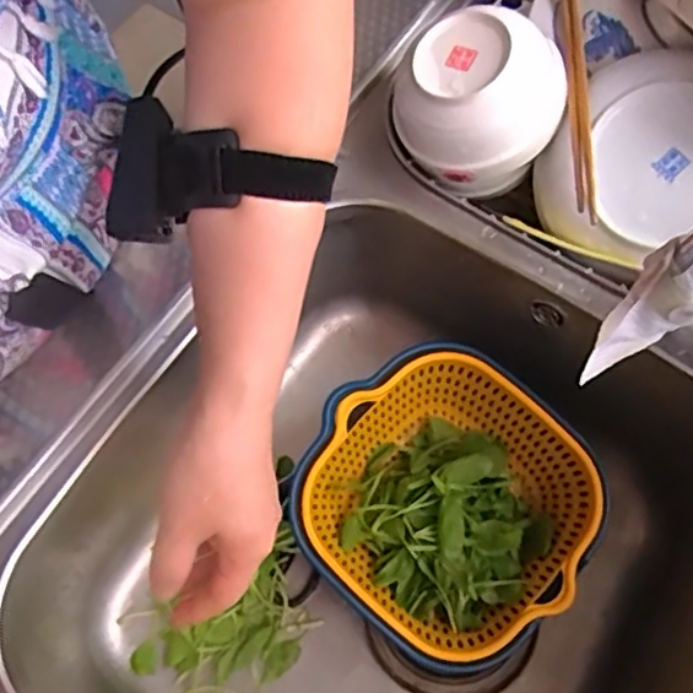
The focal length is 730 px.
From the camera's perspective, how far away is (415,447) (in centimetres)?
63.6

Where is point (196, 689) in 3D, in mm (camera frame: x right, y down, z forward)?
(-116, 266, 570)

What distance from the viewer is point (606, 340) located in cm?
26.7

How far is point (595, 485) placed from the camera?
0.557m

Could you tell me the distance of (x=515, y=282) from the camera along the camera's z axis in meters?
0.542

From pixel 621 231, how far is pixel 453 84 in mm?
159

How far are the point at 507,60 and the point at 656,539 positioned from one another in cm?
39.9

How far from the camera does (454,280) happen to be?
1.939ft

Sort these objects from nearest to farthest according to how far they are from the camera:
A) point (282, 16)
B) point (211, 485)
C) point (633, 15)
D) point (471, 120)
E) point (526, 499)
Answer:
point (282, 16), point (211, 485), point (471, 120), point (633, 15), point (526, 499)

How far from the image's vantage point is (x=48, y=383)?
48.9 cm

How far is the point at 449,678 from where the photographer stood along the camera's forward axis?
59.0cm

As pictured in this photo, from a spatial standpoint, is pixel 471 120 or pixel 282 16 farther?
pixel 471 120

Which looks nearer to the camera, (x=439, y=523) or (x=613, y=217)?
(x=613, y=217)

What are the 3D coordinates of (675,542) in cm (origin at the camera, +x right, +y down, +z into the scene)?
(27.0, 16.1, 59.0)

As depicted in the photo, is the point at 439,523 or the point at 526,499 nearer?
the point at 439,523

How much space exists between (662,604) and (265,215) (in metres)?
0.473

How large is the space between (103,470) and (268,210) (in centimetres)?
33.6

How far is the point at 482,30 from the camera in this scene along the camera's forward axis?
511mm

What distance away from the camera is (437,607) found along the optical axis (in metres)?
0.572

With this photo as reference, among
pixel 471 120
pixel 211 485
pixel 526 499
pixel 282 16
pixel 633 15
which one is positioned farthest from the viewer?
pixel 526 499

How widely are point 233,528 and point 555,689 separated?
0.375 meters

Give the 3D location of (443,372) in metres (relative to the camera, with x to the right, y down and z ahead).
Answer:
(0.081, 0.021, 0.604)

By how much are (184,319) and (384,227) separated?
0.573ft
